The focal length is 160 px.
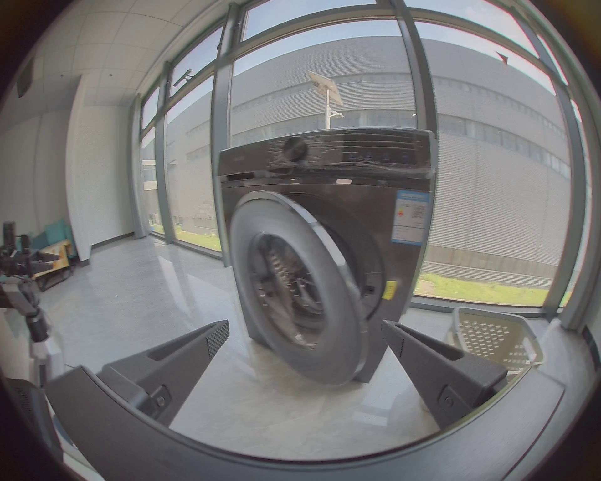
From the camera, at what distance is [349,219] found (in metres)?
0.344

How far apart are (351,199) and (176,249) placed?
2.416 meters

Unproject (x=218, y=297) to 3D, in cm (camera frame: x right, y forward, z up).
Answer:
(-57.5, 102.2, -40.3)

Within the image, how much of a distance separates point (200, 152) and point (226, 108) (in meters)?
0.545

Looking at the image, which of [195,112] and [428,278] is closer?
[428,278]

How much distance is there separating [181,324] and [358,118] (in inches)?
61.88

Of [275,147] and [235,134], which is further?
[235,134]

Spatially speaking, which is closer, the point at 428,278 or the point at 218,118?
the point at 428,278

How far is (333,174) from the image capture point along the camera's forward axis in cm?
32.3

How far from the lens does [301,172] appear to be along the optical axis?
0.350 m

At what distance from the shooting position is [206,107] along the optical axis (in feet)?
3.899

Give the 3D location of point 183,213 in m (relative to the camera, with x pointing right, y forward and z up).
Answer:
(-1.524, 1.811, 0.348)

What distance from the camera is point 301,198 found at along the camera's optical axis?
37.8 centimetres

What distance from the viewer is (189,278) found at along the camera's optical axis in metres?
1.230

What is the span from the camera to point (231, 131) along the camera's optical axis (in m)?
1.159

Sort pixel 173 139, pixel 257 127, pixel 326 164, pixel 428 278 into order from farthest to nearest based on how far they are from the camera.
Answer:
pixel 173 139 > pixel 257 127 > pixel 428 278 > pixel 326 164

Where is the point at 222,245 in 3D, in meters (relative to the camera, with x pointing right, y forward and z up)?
(-0.708, 1.373, -0.051)

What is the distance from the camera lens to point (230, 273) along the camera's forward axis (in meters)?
1.353

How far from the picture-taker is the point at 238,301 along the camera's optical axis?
3.290 ft

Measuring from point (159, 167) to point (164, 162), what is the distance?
106 mm

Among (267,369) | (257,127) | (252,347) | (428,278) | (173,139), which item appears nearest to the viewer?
(267,369)

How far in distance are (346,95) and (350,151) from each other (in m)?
0.835

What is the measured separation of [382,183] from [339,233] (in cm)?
14.3
